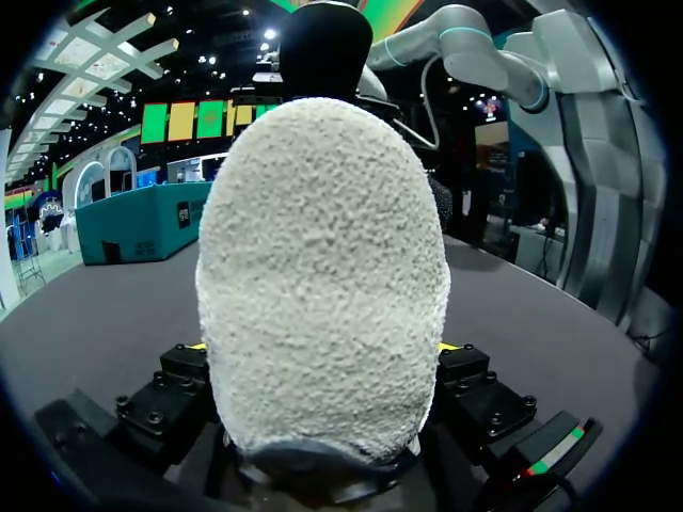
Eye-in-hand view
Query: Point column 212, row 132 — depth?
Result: 3.83 m or so.
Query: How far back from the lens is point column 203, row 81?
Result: About 3.33 m.
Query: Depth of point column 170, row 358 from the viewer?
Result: 0.06 m.
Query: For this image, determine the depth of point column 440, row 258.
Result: Maybe 0.06 m.
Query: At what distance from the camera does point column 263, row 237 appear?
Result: 0.05 m or so.
